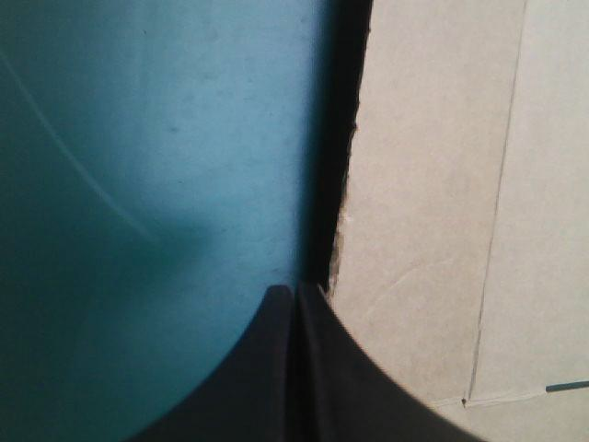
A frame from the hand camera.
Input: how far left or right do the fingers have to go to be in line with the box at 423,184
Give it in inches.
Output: That's 2 inches right.
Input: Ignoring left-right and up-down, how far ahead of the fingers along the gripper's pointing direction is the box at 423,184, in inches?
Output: 4 inches.
